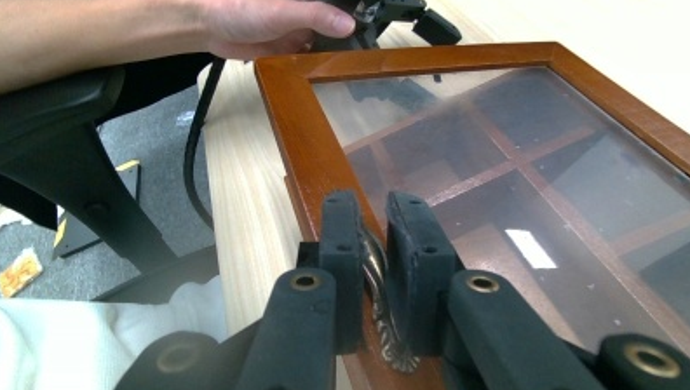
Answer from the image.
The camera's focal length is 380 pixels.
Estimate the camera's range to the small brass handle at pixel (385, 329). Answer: Maybe 95mm.
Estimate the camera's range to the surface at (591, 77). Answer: Maybe 263mm.
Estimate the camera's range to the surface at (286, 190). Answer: Maybe 319mm.
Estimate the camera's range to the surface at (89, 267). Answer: Maybe 1274mm.
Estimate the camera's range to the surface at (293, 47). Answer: Maybe 331mm.
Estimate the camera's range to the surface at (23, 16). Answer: Maybe 298mm.
